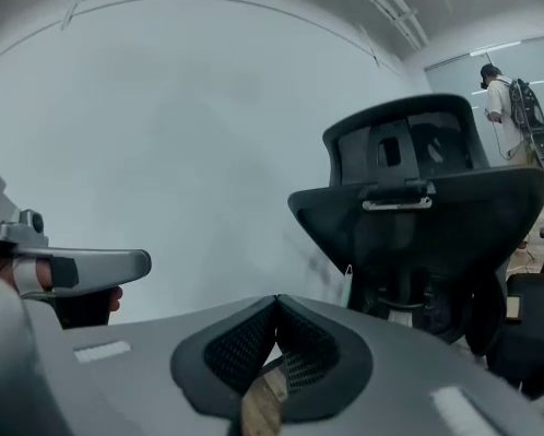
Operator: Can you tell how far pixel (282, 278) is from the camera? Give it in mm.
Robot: 738
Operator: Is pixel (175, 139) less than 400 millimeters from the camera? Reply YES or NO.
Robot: NO
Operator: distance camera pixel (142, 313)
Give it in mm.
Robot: 471
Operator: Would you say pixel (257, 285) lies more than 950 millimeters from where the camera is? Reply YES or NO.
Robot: NO
